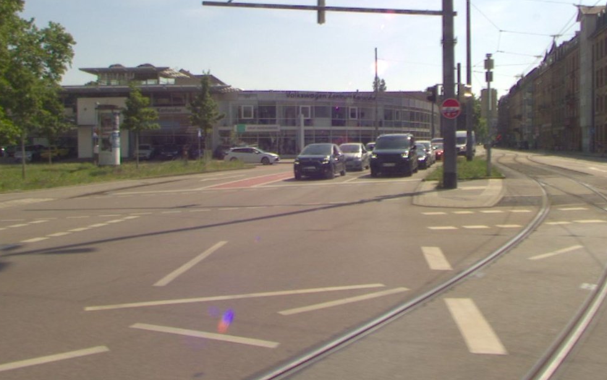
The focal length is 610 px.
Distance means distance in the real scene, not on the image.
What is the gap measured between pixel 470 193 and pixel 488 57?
860 cm

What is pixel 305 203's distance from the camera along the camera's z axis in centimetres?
1556

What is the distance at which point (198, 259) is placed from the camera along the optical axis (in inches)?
310

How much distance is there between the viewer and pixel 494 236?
9.87 meters

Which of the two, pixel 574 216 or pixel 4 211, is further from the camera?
pixel 4 211

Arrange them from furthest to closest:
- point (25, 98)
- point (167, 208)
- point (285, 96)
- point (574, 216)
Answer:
point (285, 96) > point (25, 98) > point (167, 208) > point (574, 216)

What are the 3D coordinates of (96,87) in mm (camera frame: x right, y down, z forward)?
(-21364, -10179, 61944)

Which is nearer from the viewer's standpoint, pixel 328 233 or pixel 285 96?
pixel 328 233

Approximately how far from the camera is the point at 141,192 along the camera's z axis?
2144cm

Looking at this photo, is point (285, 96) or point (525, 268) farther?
point (285, 96)

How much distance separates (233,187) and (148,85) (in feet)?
146

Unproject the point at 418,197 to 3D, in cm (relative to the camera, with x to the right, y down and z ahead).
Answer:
(302, 16, 1596)

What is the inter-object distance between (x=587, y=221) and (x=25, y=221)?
37.4 ft

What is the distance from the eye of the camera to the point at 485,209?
13622 millimetres

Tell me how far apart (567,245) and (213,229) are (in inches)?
229

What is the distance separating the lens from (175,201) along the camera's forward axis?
17.3m

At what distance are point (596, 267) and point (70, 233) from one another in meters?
8.28

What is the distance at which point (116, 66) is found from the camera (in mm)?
72784

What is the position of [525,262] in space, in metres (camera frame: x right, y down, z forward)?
(2.80, 0.88, 7.75)

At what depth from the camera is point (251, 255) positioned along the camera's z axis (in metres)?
8.25

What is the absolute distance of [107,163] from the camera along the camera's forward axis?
40460 millimetres

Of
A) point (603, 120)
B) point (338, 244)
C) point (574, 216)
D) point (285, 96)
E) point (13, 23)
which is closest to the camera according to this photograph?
point (338, 244)

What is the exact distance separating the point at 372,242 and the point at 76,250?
4318mm
